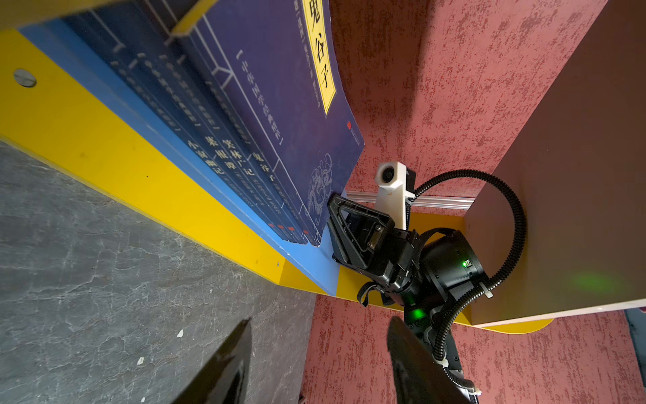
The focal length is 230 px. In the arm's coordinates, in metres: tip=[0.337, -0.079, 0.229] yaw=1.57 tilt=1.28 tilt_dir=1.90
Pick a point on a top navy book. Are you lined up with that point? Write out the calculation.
Top navy book: pixel (263, 46)
Going straight down, the gripper lands at: (17, 264)
Offset right in the image: about 0.021 m
Offset up in the image: about 0.114 m
Image right, in the arm's axes = (cos(yaw), sin(yaw)) = (cos(1.57), sin(1.57)) = (0.001, 1.000)
Image up, in the arm's axes = (-sin(yaw), cos(yaw)) = (-1.000, 0.001)
Move = offset right * image right + offset up * image up = 0.021 * (0.001, 1.000) + 0.114 * (-1.000, 0.001) = (-0.114, 0.021) m
Target = tip + move = (0.337, -0.079) + (-0.114, 0.021) = (0.223, -0.058) m
Length of the move = sqrt((-0.114)^2 + 0.021^2) = 0.116 m
Lined up (within 0.02 m)? 0.116 >= 0.02, so no
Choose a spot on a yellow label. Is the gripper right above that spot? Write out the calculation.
Yellow label: pixel (315, 28)
Going straight down, the gripper lands at: (17, 264)
Offset right in the image: about 0.072 m
Offset up in the image: about 0.145 m
Image right, in the arm's axes = (cos(yaw), sin(yaw)) = (cos(1.57), sin(1.57)) = (0.001, 1.000)
Image up, in the arm's axes = (-sin(yaw), cos(yaw)) = (-1.000, 0.001)
Move = offset right * image right + offset up * image up = 0.072 * (0.001, 1.000) + 0.145 * (-1.000, 0.001) = (-0.145, 0.072) m
Target = tip + move = (0.337, -0.079) + (-0.145, 0.072) = (0.192, -0.007) m
Length of the move = sqrt((-0.145)^2 + 0.072^2) = 0.162 m
Lined up (within 0.02 m)? 0.162 >= 0.02, so no
